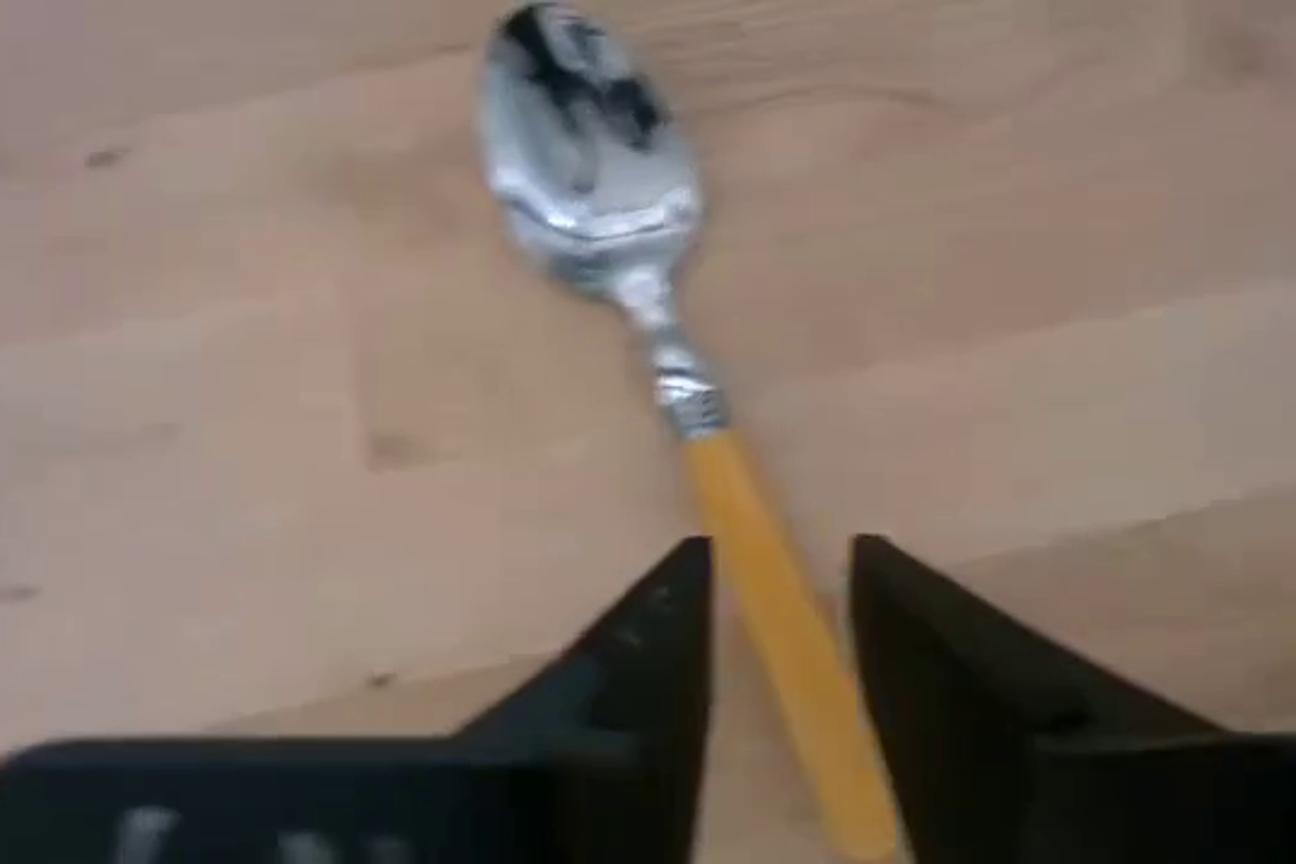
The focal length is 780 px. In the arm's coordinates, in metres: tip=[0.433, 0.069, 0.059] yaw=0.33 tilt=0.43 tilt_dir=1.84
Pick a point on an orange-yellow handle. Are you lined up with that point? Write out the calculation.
Orange-yellow handle: pixel (773, 638)
Going straight down, the gripper lands at: (753, 555)
Error right in the image ≈ 0.004 m
Error up in the image ≈ -0.016 m
Image right, in the arm's axes = (cos(yaw), sin(yaw)) = (cos(0.33), sin(0.33)) = (0.946, 0.324)
Image up, in the arm's axes = (-sin(yaw), cos(yaw)) = (-0.324, 0.946)
Move = error right · image right + error up · image up = 0.004 · (0.946, 0.324) + (-0.016) · (-0.324, 0.946) = (0.009, -0.014) m
New position = tip + move = (0.433, 0.069) + (0.009, -0.014) = (0.442, 0.055) m
Length of the move = √(0.009² + (-0.014)²) = 0.017 m
Lined up (within 0.02 m)? 0.017 < 0.02, so yes
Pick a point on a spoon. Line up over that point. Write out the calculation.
Spoon: pixel (652, 312)
Going straight down, the gripper lands at: (753, 555)
Error right in the image ≈ -0.021 m
Error up in the image ≈ 0.050 m
Image right, in the arm's axes = (cos(yaw), sin(yaw)) = (cos(0.33), sin(0.33)) = (0.946, 0.324)
Image up, in the arm's axes = (-sin(yaw), cos(yaw)) = (-0.324, 0.946)
Move = error right · image right + error up · image up = -0.021 · (0.946, 0.324) + 0.050 · (-0.324, 0.946) = (-0.036, 0.040) m
New position = tip + move = (0.433, 0.069) + (-0.036, 0.040) = (0.397, 0.109) m
Length of the move = √((-0.036)² + 0.040²) = 0.054 m
Already lined up (within 0.02 m)? 0.054 ≥ 0.02, so no
